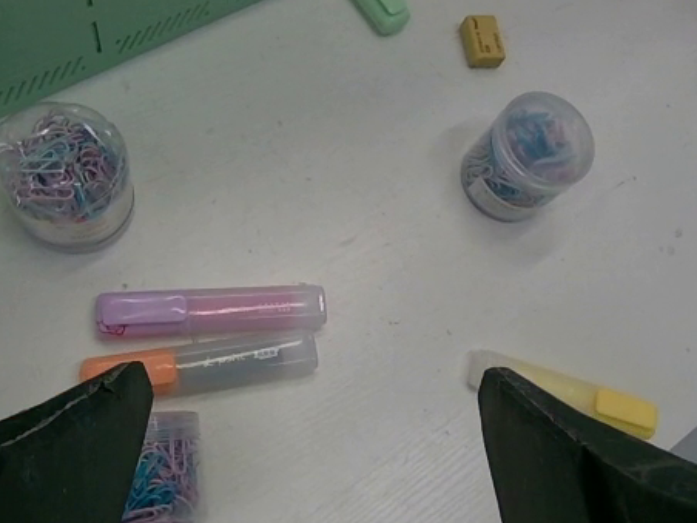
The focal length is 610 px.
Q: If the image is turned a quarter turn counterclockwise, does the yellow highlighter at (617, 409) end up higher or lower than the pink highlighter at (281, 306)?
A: higher
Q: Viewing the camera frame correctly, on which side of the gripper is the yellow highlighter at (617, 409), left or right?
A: right
